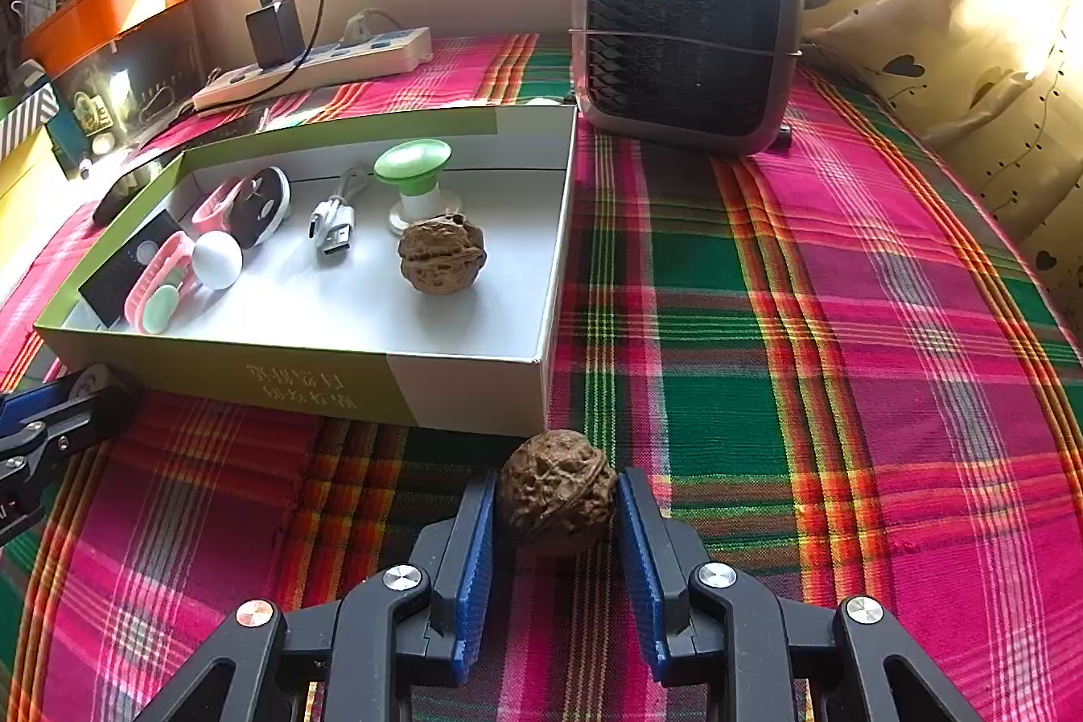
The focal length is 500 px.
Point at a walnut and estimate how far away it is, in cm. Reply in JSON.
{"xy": [557, 484], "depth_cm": 10.5}
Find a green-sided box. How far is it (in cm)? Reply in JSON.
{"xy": [384, 328], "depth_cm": 16.6}
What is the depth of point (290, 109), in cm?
33.6
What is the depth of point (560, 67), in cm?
34.7
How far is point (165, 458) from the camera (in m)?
0.13
